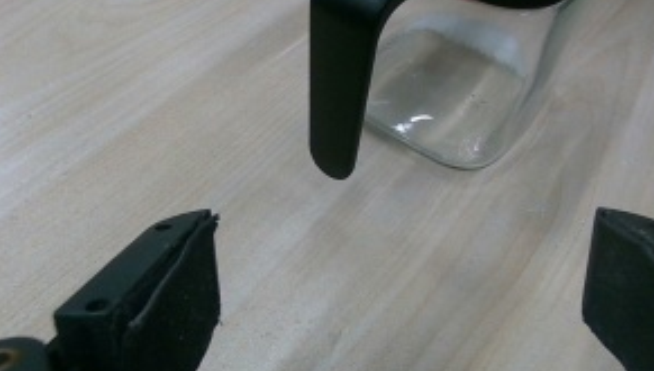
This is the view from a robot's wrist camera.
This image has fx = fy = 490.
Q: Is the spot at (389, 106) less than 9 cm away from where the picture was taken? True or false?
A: false
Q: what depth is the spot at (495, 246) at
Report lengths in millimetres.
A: It's about 150 mm away.
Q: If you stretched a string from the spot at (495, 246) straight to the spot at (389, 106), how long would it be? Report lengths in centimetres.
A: About 6.8 cm, straight-line.
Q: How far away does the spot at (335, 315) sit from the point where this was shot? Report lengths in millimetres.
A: Estimated at 138 mm.
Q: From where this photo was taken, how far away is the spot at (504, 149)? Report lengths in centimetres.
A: The depth is 17.1 cm.
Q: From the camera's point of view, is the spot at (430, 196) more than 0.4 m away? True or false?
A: false
